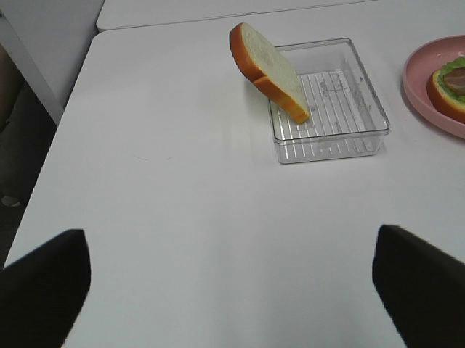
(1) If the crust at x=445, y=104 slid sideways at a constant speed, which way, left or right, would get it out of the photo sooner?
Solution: Right
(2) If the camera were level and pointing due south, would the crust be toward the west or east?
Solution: West
